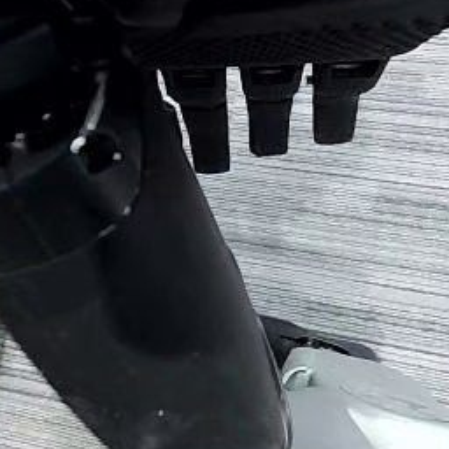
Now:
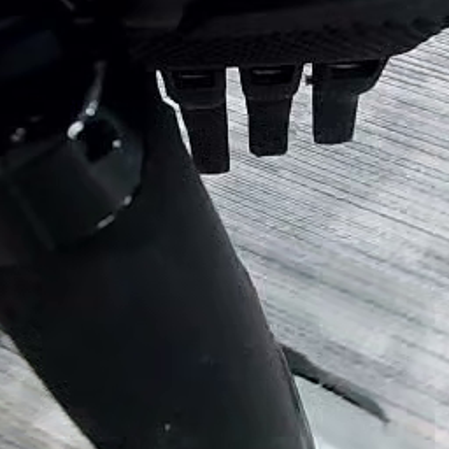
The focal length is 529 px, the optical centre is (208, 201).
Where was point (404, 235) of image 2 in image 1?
[354, 188]
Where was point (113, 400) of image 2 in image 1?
on the gripper
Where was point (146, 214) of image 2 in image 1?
on the gripper
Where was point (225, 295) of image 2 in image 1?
on the gripper
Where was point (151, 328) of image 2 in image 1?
on the gripper
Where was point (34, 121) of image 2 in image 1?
on the gripper
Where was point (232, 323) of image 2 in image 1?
on the gripper
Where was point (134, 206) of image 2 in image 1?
on the gripper
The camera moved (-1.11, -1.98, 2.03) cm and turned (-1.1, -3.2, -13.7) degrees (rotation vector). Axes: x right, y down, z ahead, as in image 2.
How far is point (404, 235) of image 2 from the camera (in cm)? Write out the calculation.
In image 1: (354, 188)
Lens distortion: small
Corrected for the turn = (354, 188) rotated by (1.1, 3.2, 13.7) degrees = (386, 217)
Disparity in x = 386 - 404 = -18 px
Pixels from centre = 386 - 208 = 178 px
Depth = (focal length · move right - pixels from centre · move ahead) / disparity = (529 · (-1.11) - 178 · 2.03) / (-18) = (-587.19 - 361.34) / (-18) = -948.53 / (-18) = 52.7 cm
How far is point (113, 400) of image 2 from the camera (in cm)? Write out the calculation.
In image 1: it moves with the camera, so can't triangulate
Depth by eye ≈ 7.7 cm
